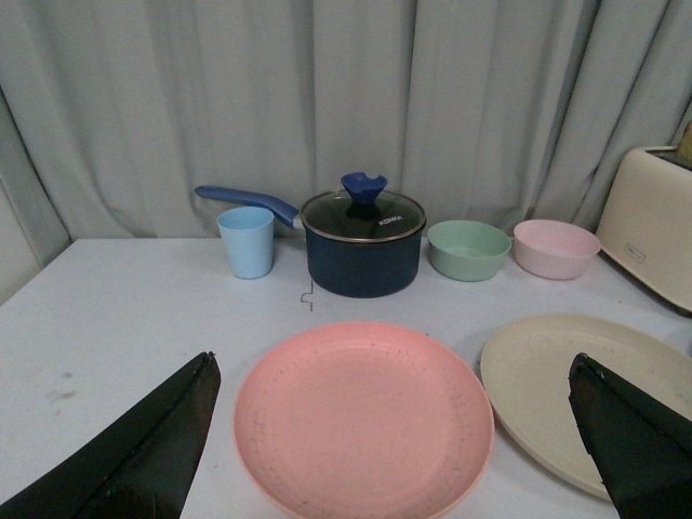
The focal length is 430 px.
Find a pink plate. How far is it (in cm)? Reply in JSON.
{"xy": [361, 428], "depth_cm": 39.5}
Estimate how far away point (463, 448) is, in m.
0.371
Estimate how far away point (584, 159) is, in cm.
63.7
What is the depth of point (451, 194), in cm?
67.3
